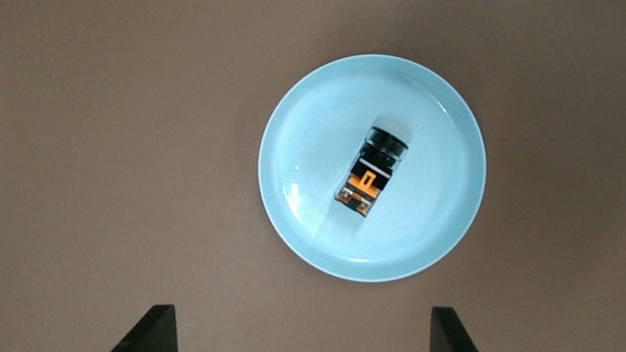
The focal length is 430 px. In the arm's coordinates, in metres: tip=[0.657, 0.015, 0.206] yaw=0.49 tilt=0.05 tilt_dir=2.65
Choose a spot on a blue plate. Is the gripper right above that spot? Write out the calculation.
Blue plate: pixel (425, 209)
Where the gripper would land: (326, 228)
Error right in the picture ≈ 0.085 m
Error up in the picture ≈ 0.015 m
Picture right, in the arm's axes = (cos(yaw), sin(yaw)) = (cos(0.49), sin(0.49)) = (0.882, 0.471)
Picture up, in the arm's axes = (-sin(yaw), cos(yaw)) = (-0.471, 0.882)
Move = error right * picture right + error up * picture up = 0.085 * (0.882, 0.471) + 0.015 * (-0.471, 0.882) = (0.068, 0.053) m
Goal = tip + move = (0.657, 0.015) + (0.068, 0.053) = (0.725, 0.068) m
Length of the move = sqrt(0.068^2 + 0.053^2) = 0.086 m
Lined up (within 0.02 m)? 0.086 >= 0.02, so no
